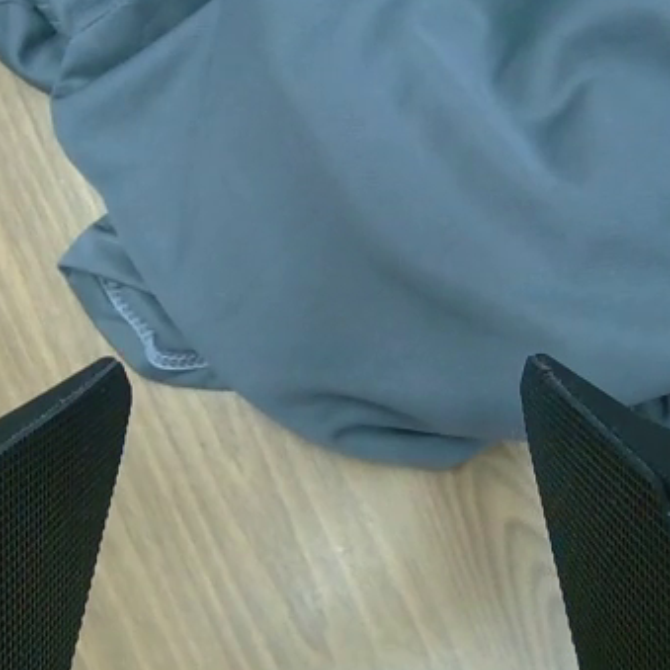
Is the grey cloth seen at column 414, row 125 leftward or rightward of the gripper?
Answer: Right, judging by the image.
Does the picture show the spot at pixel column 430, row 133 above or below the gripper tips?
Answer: The spot at pixel column 430, row 133 appears above the gripper tips in the picture.
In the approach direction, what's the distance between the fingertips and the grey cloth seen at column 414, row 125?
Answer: That'd be 91 mm.
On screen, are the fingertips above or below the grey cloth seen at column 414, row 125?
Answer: In the frame, the fingertips are below the grey cloth seen at column 414, row 125.
